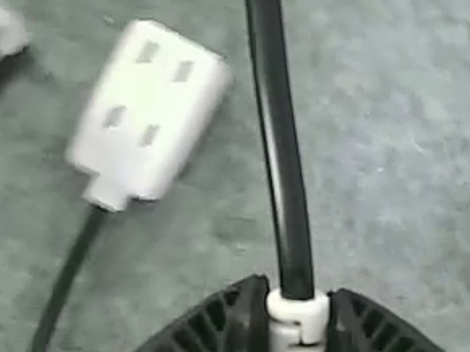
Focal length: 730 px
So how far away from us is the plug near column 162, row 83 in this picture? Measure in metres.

0.239 metres.

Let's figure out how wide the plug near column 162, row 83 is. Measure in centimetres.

3.6 centimetres.

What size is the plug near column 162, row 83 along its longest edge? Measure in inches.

2.4 inches.

